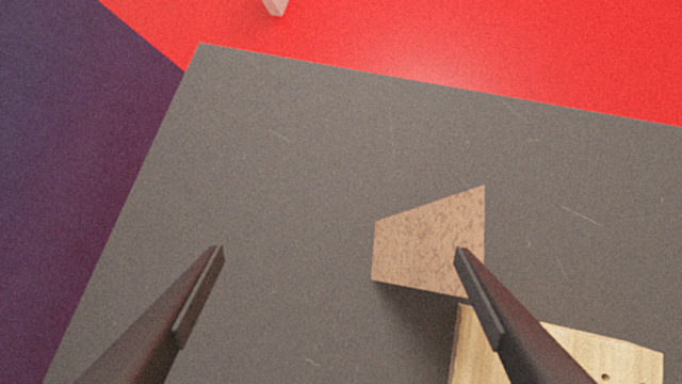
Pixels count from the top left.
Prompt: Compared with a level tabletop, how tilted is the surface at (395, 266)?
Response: 62 deg

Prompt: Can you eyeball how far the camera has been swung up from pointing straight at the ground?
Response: 21 deg

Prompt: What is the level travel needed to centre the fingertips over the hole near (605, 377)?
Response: 13 centimetres

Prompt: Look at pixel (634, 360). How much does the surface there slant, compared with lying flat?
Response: 0 deg

